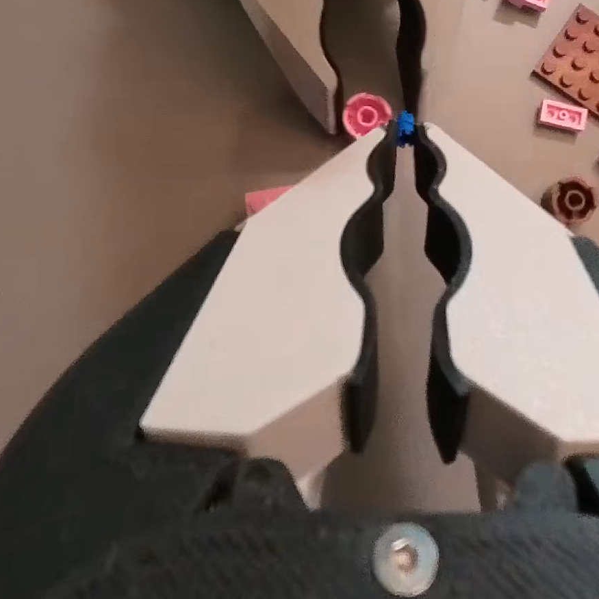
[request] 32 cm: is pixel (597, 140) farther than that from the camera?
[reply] No
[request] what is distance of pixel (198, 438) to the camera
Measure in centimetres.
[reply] About 7.2 cm
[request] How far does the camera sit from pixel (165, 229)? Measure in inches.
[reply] About 7.6 in
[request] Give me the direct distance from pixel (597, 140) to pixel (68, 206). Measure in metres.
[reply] About 0.181 m
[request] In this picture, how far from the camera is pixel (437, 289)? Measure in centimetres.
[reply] About 18.4 cm
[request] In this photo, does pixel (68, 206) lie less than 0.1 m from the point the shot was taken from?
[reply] No
